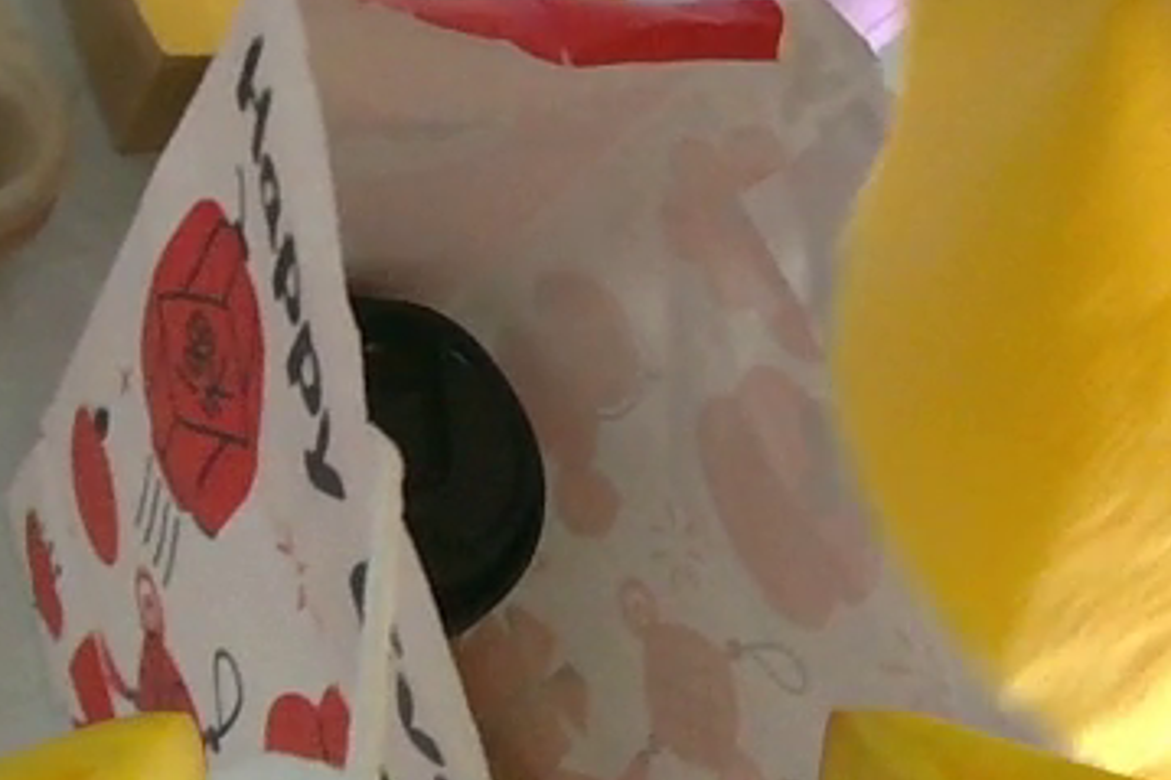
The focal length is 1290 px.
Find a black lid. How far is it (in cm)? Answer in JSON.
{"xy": [441, 399], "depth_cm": 31.6}
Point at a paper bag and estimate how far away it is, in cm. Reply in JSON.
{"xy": [210, 487], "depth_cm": 22.4}
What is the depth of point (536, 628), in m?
0.367
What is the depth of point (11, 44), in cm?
37.5
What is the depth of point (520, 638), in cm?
37.2
